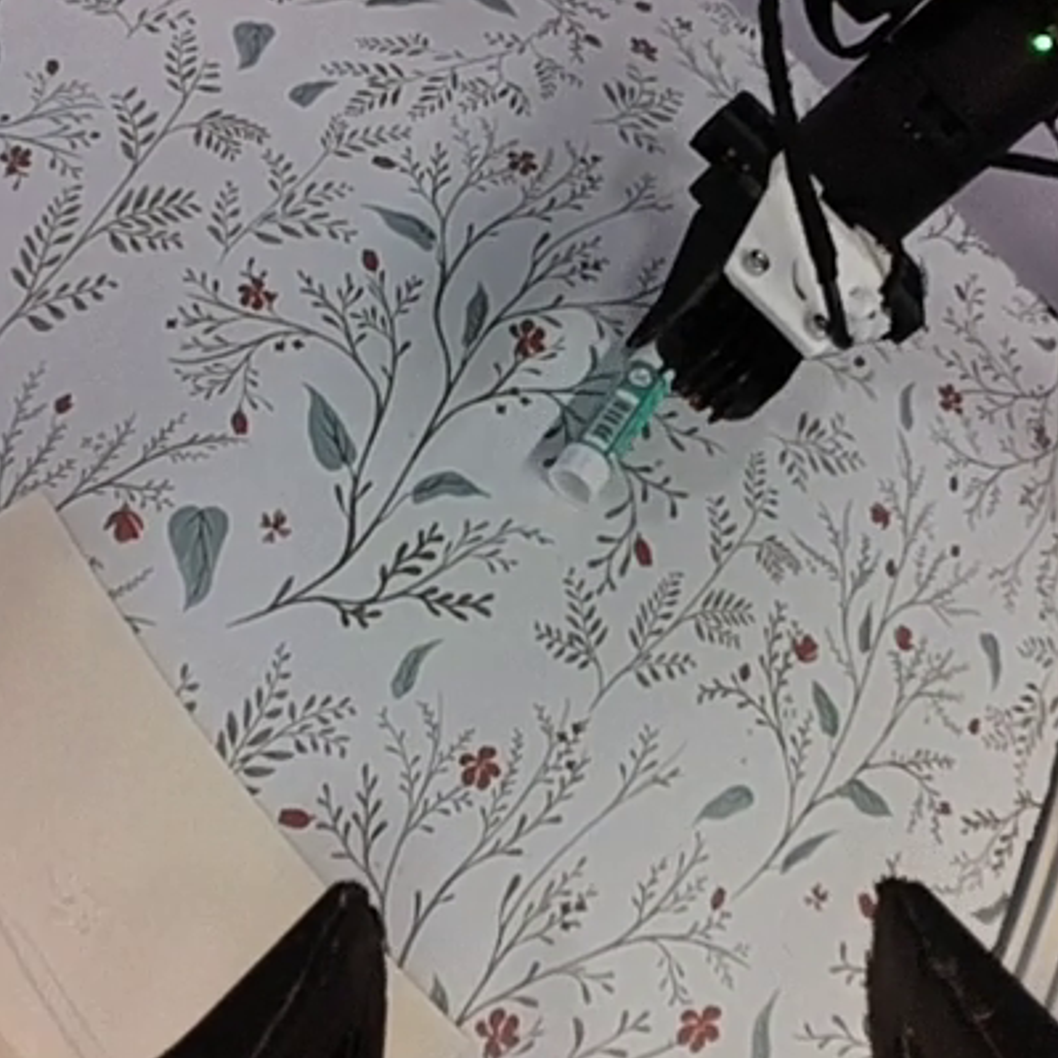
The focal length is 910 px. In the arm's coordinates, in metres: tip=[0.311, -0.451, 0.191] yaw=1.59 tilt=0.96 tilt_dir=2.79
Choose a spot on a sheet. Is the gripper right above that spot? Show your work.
Sheet: at (234, 186)
Going straight down, the gripper lands at: (340, 869)
Offset right in the image ≈ -0.071 m
Offset up in the image ≈ 0.235 m
Image right, in the arm's axes = (cos(yaw), sin(yaw)) = (cos(1.59), sin(1.59)) = (-0.019, 1.000)
Image up, in the arm's axes = (-sin(yaw), cos(yaw)) = (-1.000, -0.019)
Move = offset right · image right + offset up · image up = -0.071 · (-0.019, 1.000) + 0.235 · (-1.000, -0.019) = (-0.234, -0.075) m
Target = tip + move = (0.311, -0.451) + (-0.234, -0.075) = (0.077, -0.526) m
Distance to move = √((-0.234)² + (-0.075)²) = 0.246 m
Lined up (within 0.02 m)? 0.246 ≥ 0.02, so no
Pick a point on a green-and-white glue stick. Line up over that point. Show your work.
Green-and-white glue stick: at (582, 473)
Going straight down, the gripper lands at: (340, 869)
Offset right in the image ≈ 0.075 m
Offset up in the image ≈ 0.144 m
Image right, in the arm's axes = (cos(yaw), sin(yaw)) = (cos(1.59), sin(1.59)) = (-0.019, 1.000)
Image up, in the arm's axes = (-sin(yaw), cos(yaw)) = (-1.000, -0.019)
Move = offset right · image right + offset up · image up = 0.075 · (-0.019, 1.000) + 0.144 · (-1.000, -0.019) = (-0.145, 0.072) m
Target = tip + move = (0.311, -0.451) + (-0.145, 0.072) = (0.166, -0.379) m
Distance to move = √((-0.145)² + 0.072²) = 0.162 m
Lined up before moving (within 0.02 m)? 0.162 ≥ 0.02, so no
